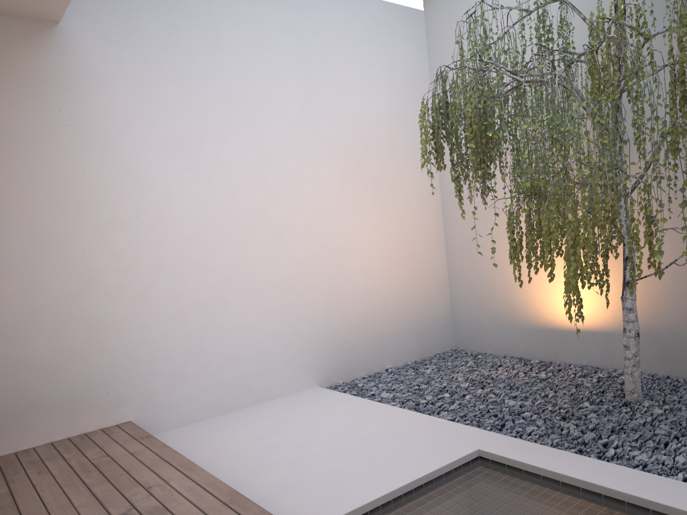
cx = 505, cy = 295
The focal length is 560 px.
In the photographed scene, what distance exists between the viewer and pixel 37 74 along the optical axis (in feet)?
10.7

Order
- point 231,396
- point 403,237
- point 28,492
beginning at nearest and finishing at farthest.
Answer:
1. point 28,492
2. point 231,396
3. point 403,237

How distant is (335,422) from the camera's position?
3642 millimetres

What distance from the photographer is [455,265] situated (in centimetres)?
546

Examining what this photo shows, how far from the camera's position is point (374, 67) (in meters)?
4.89

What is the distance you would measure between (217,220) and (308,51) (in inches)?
60.8

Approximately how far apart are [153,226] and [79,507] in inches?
77.1

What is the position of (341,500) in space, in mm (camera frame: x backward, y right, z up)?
(-2547, -710, -926)

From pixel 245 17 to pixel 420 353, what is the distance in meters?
3.07

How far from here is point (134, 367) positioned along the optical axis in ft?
12.0

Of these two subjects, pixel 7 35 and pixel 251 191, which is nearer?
pixel 7 35

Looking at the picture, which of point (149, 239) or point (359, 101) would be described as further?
point (359, 101)

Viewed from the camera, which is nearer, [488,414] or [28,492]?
[28,492]

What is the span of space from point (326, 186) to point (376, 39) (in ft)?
4.60

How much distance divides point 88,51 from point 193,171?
2.88 ft

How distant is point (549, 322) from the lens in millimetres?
4744

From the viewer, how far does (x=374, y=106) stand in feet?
16.1

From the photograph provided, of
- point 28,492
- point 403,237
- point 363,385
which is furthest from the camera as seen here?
point 403,237

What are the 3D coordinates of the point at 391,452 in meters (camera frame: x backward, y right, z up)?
(-3.05, -0.58, -0.85)

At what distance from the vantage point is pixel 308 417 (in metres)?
3.81

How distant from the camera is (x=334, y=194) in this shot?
465 centimetres

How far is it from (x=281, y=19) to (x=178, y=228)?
5.83 feet

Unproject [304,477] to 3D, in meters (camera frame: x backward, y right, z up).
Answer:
(-2.83, -0.98, -0.92)
